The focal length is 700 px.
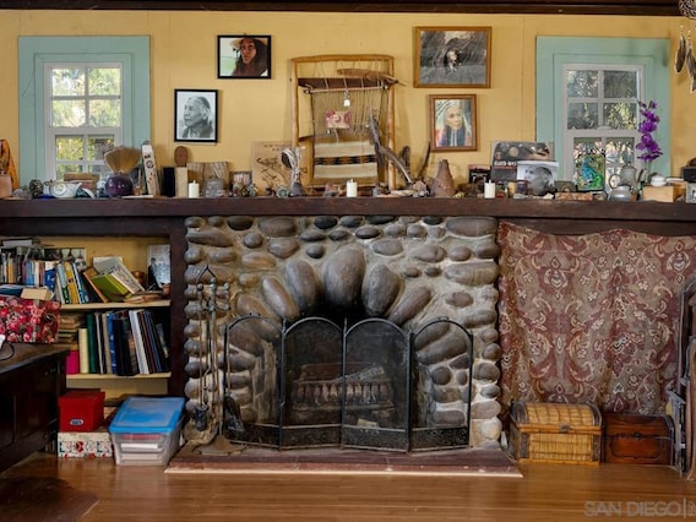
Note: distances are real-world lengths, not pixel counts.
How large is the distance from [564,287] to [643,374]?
62 cm

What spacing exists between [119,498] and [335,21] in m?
2.74

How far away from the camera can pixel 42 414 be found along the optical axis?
11.1 ft

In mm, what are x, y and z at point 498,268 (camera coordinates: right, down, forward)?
(788, 42, 3662)

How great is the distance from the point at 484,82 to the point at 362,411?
196 centimetres

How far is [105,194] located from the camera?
3.71m

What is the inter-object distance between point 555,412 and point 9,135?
335 cm

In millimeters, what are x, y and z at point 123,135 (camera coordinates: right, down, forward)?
(-1282, -716, 3951)

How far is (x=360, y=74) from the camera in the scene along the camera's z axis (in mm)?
3902

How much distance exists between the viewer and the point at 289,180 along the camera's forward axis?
3.94 m

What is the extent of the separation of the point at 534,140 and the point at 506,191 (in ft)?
1.33

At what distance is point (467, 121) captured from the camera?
3968 millimetres

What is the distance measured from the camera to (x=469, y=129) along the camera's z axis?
3.97m

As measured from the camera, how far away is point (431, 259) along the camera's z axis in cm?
366

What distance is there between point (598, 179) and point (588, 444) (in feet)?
4.86

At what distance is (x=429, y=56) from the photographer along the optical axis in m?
3.97

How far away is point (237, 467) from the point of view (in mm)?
3363

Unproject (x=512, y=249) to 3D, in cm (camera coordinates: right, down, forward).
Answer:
(87, -6, 370)
